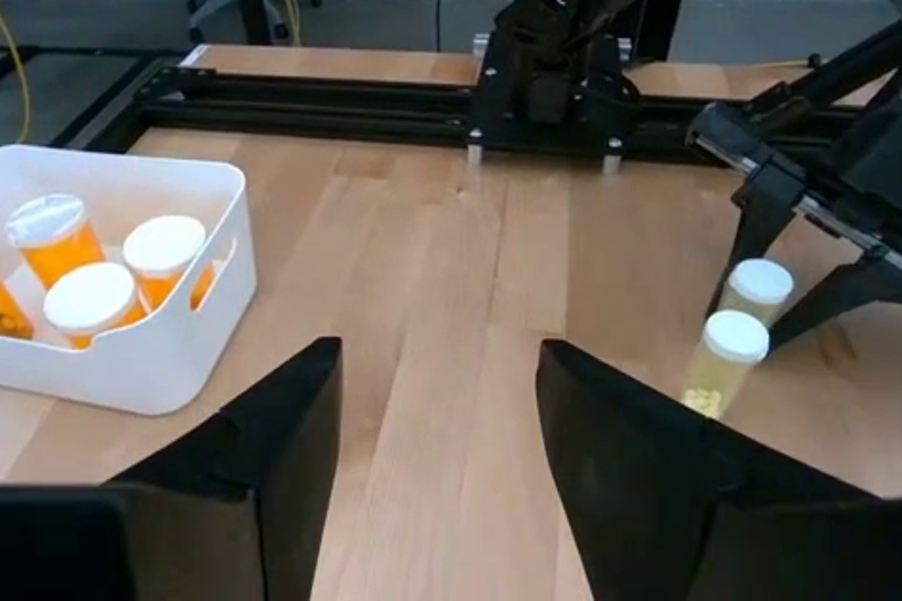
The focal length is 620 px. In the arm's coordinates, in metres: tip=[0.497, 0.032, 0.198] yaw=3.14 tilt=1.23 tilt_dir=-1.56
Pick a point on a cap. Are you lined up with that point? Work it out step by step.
Cap: pixel (733, 333)
Where the gripper would land if it went straight down: below the image
Gap right in the image ≈ 0.146 m
Gap up in the image ≈ 0.125 m
Image right, in the arm's axes = (cos(yaw), sin(yaw)) = (cos(3.14), sin(3.14)) = (-1.000, 0.002)
Image up, in the arm's axes = (-sin(yaw), cos(yaw)) = (-0.002, -1.000)
Move = gap right × image right + gap up × image up = 0.146 × (-1.000, 0.002) + 0.125 × (-0.002, -1.000) = (-0.146, -0.125) m
Target = tip + move = (0.497, 0.032) + (-0.146, -0.125) = (0.351, -0.093) m
Length of the move = √((-0.146)² + (-0.125)²) = 0.192 m
Lined up (within 0.02 m)? 0.192 ≥ 0.02, so no
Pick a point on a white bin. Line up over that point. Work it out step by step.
White bin: pixel (141, 371)
Where the gripper would land if it went straight down: below the image
Gap right in the image ≈ -0.140 m
Gap up in the image ≈ 0.134 m
Image right, in the arm's axes = (cos(yaw), sin(yaw)) = (cos(3.14), sin(3.14)) = (-1.000, 0.002)
Image up, in the arm's axes = (-sin(yaw), cos(yaw)) = (-0.002, -1.000)
Move = gap right × image right + gap up × image up = -0.140 × (-1.000, 0.002) + 0.134 × (-0.002, -1.000) = (0.140, -0.134) m
Target = tip + move = (0.497, 0.032) + (0.140, -0.134) = (0.637, -0.102) m
Length of the move = √(0.140² + (-0.134)²) = 0.194 m
Lined up to begin with (within 0.02 m)? 0.194 ≥ 0.02, so no
